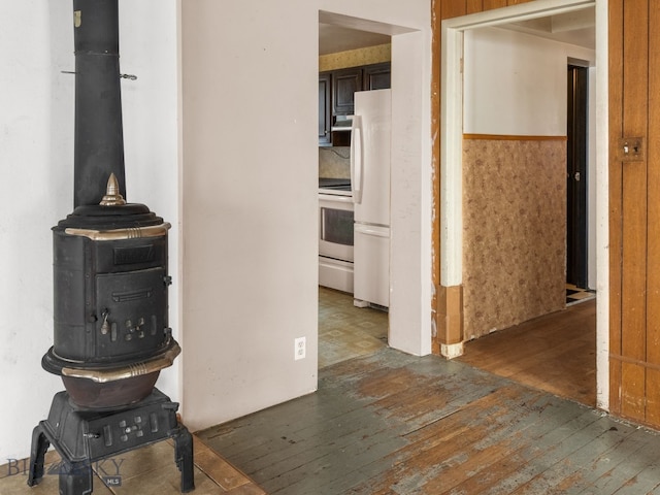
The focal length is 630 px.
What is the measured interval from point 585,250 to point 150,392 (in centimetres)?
475

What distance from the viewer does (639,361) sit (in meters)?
2.99

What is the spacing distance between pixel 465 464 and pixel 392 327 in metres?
1.60

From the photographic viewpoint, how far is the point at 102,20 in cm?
215

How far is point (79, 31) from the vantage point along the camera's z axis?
2156 millimetres

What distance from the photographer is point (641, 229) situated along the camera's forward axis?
2.95 m

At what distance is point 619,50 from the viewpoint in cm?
294

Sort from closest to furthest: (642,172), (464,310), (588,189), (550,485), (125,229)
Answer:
(125,229)
(550,485)
(642,172)
(464,310)
(588,189)

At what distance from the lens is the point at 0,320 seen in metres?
2.39

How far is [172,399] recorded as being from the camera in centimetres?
286

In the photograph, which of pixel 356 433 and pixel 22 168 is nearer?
pixel 22 168

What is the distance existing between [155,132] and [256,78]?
1.93ft

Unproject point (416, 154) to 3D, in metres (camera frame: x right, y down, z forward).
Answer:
(0.53, -0.58, 3.89)

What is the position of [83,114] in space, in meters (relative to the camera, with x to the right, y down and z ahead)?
(-0.86, -0.46, 2.18)

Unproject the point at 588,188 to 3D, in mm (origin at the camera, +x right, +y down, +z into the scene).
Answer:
(2388, -548, 5824)

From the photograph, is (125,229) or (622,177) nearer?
(125,229)

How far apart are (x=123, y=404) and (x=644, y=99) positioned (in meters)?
2.57

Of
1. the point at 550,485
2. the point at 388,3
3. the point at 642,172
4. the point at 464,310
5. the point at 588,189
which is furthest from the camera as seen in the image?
the point at 588,189

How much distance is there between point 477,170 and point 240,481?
2.73 metres

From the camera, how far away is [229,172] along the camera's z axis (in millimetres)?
2932

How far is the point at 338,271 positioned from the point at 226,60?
309 centimetres

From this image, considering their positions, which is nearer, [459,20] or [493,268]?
[459,20]

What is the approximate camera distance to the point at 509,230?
4.57 meters
